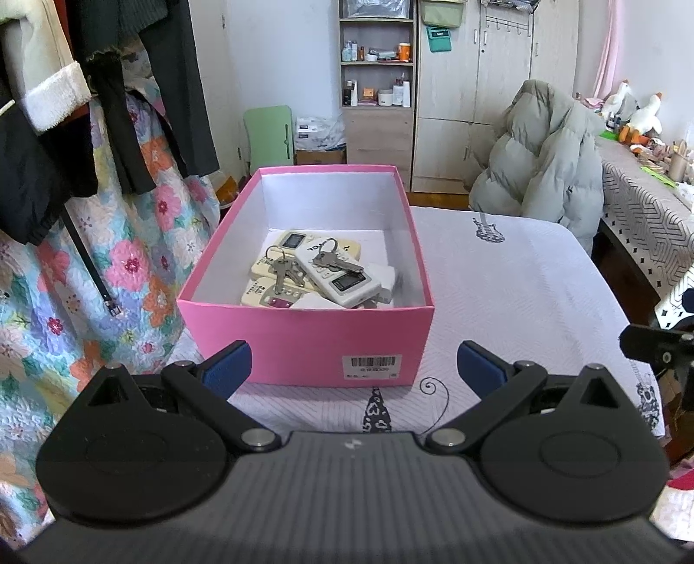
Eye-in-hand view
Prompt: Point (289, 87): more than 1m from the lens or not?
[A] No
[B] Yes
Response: B

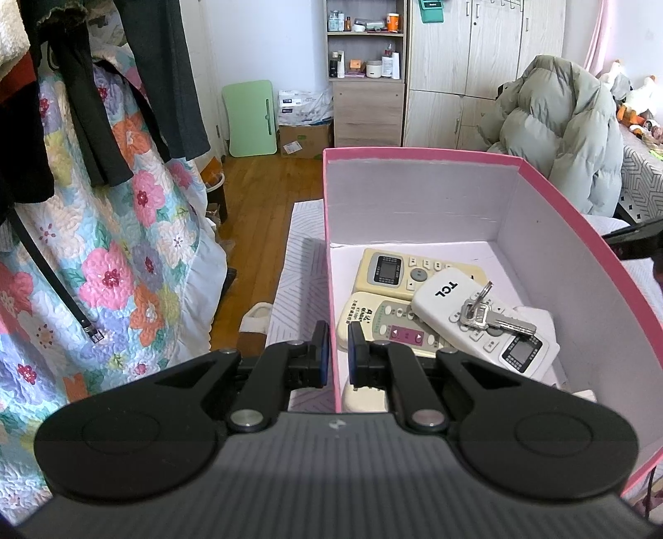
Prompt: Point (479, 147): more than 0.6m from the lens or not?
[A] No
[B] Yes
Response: B

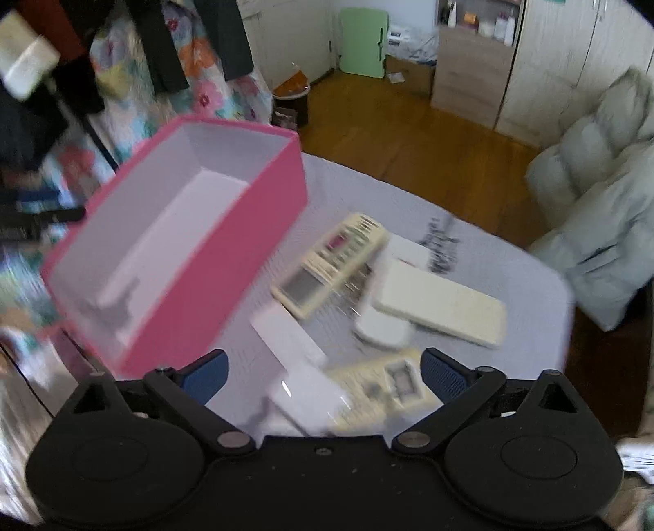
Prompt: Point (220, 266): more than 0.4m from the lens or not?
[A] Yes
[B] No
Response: B

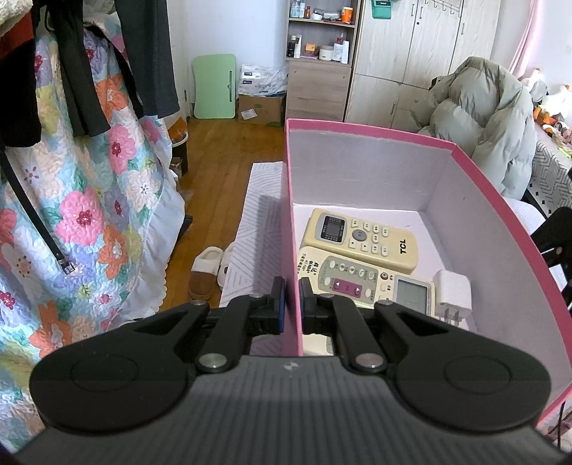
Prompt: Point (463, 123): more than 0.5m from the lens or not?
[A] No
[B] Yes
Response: B

